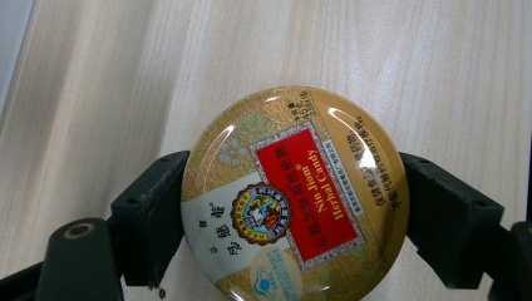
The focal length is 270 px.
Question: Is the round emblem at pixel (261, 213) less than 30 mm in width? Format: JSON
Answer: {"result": true}

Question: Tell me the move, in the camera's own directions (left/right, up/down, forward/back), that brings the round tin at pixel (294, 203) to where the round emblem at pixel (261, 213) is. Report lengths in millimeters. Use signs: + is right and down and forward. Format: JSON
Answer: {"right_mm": -9, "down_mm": 3, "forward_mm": 0}

